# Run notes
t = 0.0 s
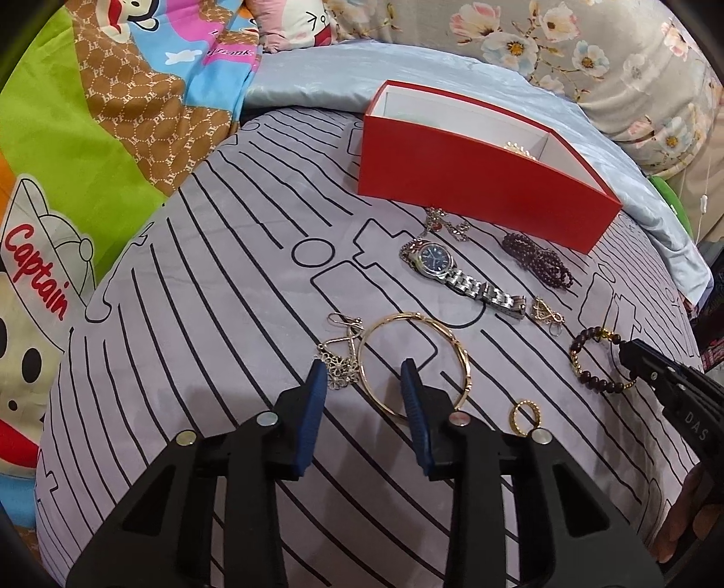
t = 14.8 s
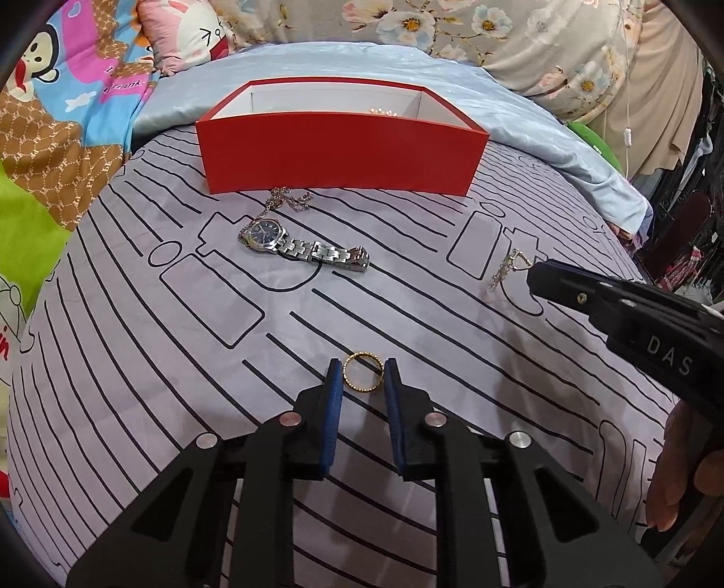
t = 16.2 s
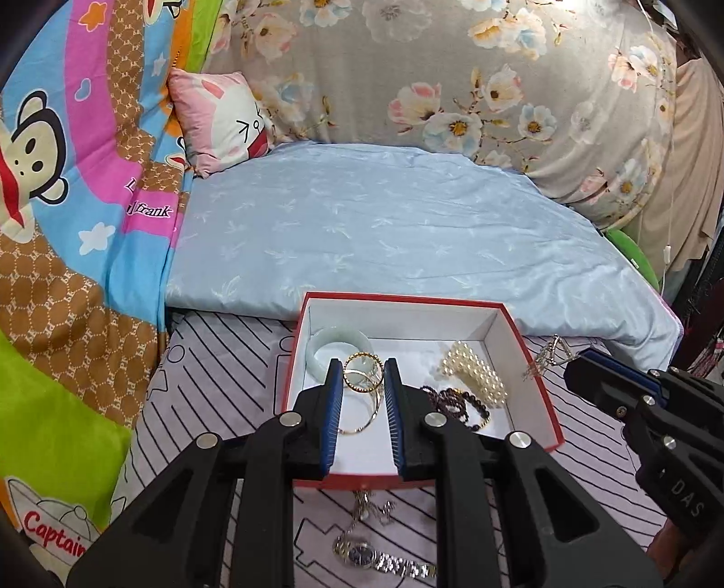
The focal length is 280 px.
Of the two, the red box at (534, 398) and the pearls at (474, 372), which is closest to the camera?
red box
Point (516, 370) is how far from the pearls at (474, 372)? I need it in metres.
0.047
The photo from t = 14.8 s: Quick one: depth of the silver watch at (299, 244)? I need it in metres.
0.169
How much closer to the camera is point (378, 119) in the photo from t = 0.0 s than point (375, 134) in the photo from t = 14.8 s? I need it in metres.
0.024
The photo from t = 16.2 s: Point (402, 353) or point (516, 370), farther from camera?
point (402, 353)
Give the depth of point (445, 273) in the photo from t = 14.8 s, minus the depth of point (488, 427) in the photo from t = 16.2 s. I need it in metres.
-0.068
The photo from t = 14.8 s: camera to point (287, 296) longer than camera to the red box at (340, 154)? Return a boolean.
False
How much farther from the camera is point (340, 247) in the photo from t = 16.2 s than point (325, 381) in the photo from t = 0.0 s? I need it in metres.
0.298
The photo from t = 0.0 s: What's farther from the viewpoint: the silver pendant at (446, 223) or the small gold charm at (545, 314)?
silver pendant
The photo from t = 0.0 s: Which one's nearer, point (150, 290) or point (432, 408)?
point (432, 408)
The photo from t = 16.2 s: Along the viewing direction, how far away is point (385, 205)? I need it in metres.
0.553
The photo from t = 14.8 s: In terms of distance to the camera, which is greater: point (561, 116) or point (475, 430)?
point (561, 116)
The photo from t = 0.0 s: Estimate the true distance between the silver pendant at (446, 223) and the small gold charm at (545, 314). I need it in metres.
0.098
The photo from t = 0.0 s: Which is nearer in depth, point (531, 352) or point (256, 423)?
point (256, 423)
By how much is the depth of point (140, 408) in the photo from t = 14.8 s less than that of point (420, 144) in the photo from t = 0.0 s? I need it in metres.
0.066
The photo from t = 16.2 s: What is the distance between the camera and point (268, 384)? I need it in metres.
0.260
